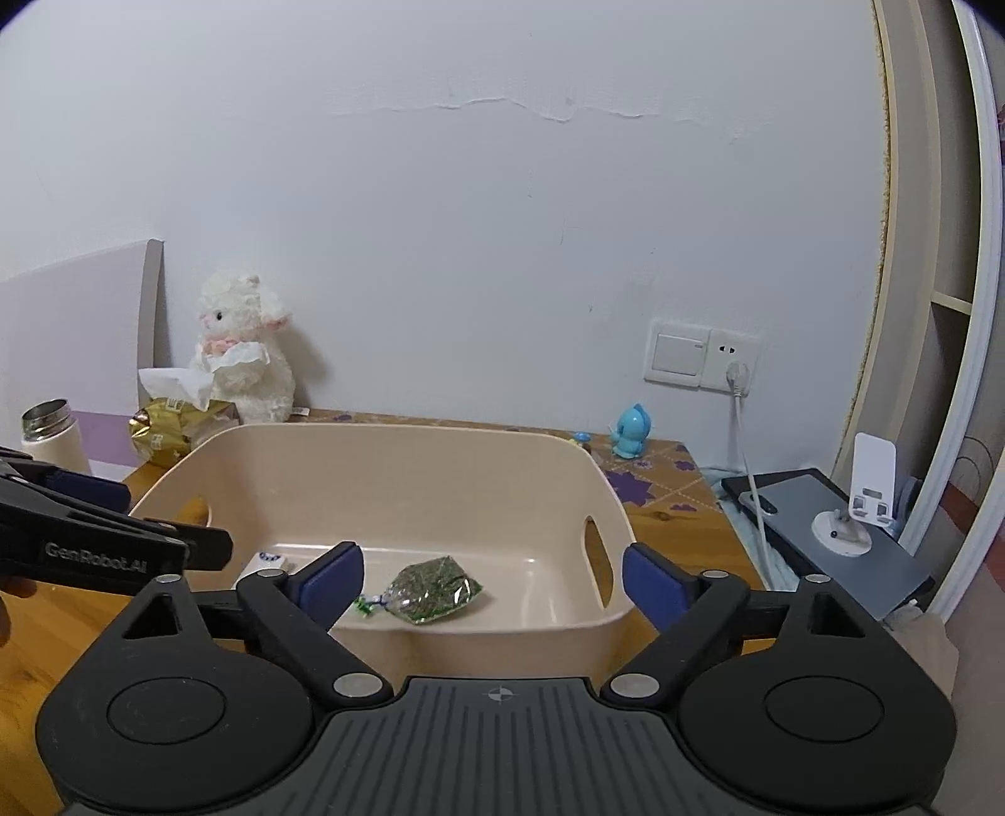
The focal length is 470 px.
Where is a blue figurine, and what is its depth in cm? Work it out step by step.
Position in the image: (629, 434)
Edge pixels: (621, 457), (641, 404)
Span in the image = √((641 − 621)² + (457 − 404)²) = 57 px
Actual span ≈ 7.5 cm
Distance from the camera = focal length × actual span / span in the image = 470 × 7.5 / 57 = 61.8 cm
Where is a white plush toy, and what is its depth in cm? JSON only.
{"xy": [242, 316], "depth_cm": 53.7}
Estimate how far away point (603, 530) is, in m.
0.29
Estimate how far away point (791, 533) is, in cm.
51.0
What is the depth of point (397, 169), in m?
0.54
